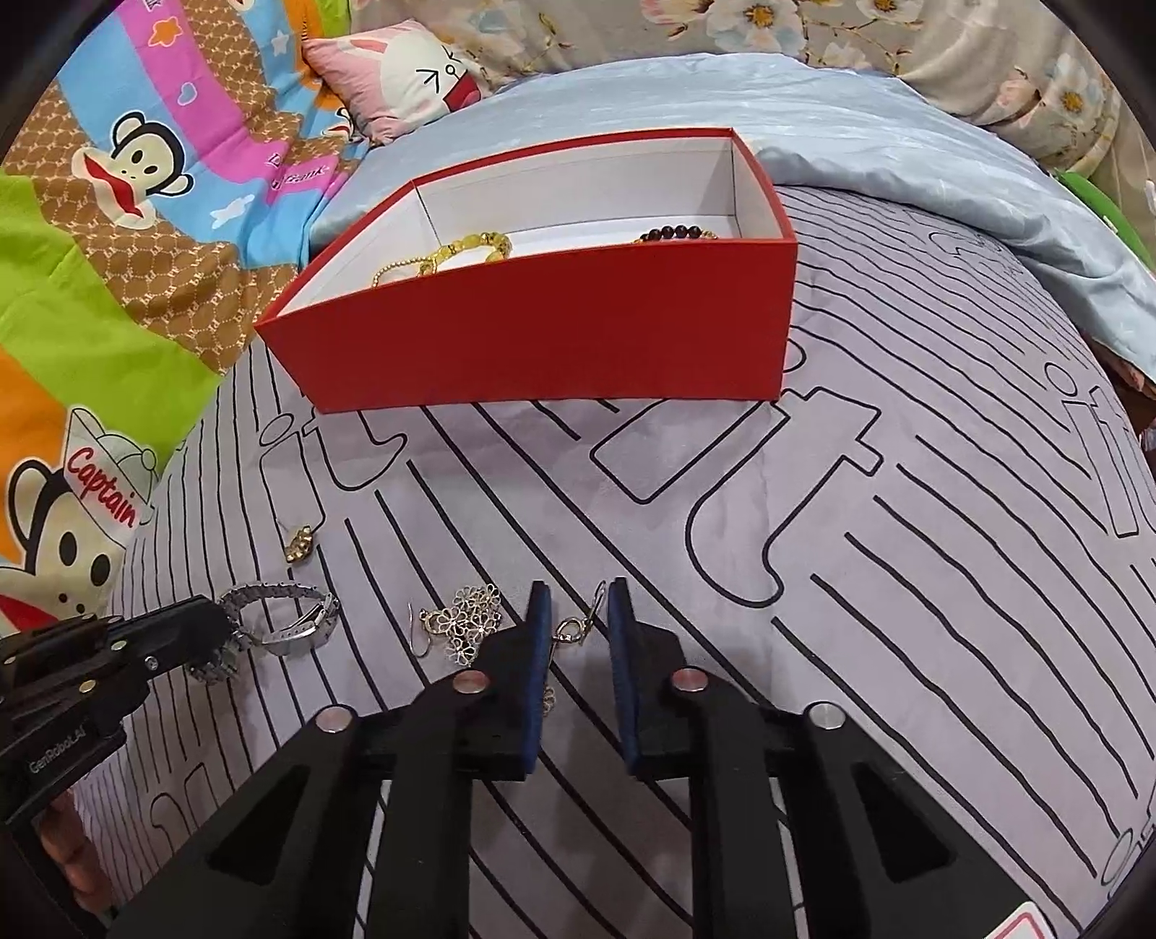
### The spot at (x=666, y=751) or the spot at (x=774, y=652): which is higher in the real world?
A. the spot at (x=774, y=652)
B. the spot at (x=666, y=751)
B

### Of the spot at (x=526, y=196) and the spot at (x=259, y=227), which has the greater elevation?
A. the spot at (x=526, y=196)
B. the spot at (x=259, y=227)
B

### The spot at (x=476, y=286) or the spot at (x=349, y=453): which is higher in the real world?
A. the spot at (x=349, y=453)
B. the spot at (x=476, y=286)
B

